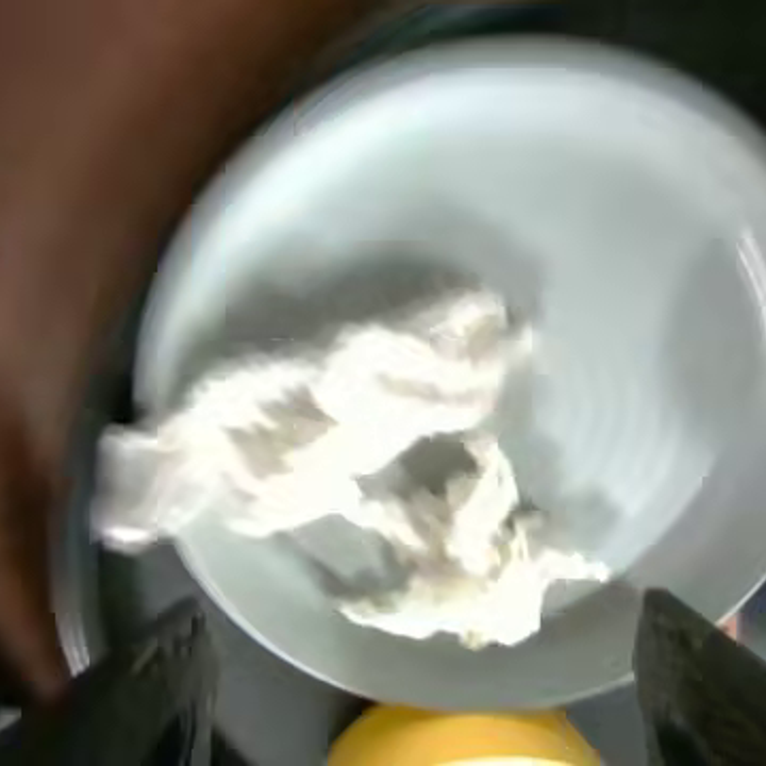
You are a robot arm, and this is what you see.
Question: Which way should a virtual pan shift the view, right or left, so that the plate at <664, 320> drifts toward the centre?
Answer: right

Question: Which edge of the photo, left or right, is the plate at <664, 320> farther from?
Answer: left

